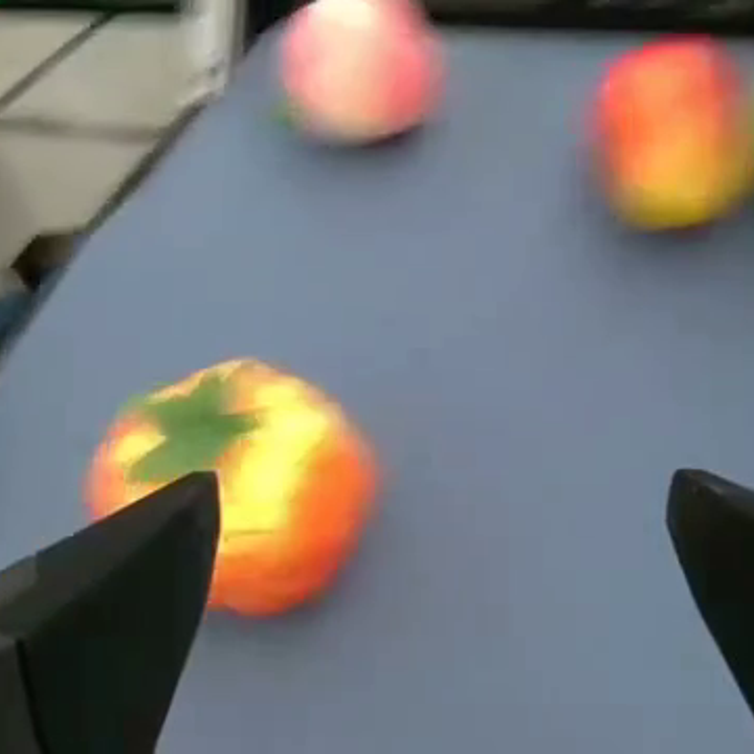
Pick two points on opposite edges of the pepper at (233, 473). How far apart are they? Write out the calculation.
True size ≈ 8.1 cm
Opposite edges: (136, 399), (344, 558)
Size in the image = √((344 − 136)² + (558 − 399)²) = 262 px
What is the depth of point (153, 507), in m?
0.09
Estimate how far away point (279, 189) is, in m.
0.36
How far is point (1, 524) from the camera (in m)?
0.24
